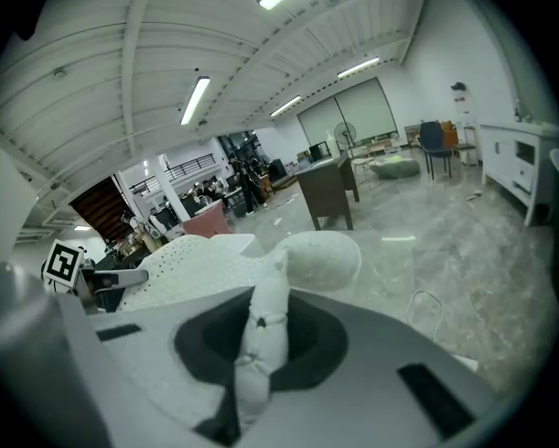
> camera to the surface at column 268, row 183 distance pls
Answer in feet. Format: JSON
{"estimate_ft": 15.6}
> camera to the surface at column 290, row 99 distance pls
Answer in feet. Format: JSON
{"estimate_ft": 11.6}
> camera to the surface at column 277, row 198 distance pls
Answer in feet. Format: JSON
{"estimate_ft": 14.1}
> camera to the surface at column 381, row 150 distance pls
Answer in feet. Format: JSON
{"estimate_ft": 12.5}
